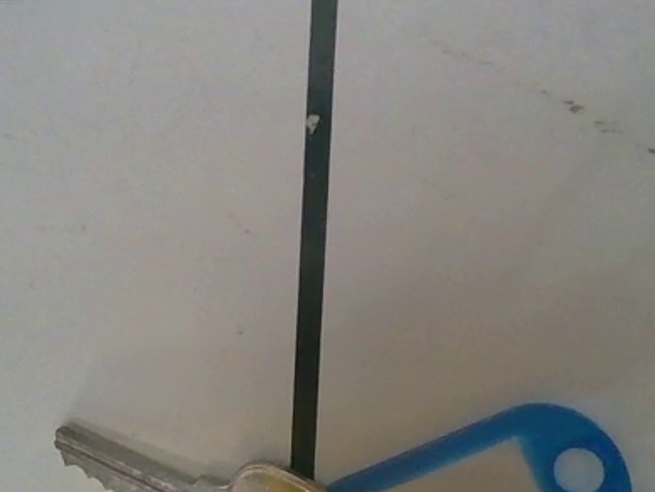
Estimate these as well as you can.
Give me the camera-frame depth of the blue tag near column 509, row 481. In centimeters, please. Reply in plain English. Maybe 9.4cm.
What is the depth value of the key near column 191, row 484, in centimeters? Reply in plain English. The depth is 10.7cm.
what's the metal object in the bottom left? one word Key
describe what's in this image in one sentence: A metal key and a blue plastic tag lie along the bottom of a pale, slightly marked surface, with a dark narrow strip running up from between them to the top of the frame.
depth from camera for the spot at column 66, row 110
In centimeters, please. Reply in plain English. 11.0cm or so.
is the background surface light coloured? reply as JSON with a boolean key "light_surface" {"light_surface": true}
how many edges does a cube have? 12 edges
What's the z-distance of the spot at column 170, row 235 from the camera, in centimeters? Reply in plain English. Somewhere near 10.6cm.
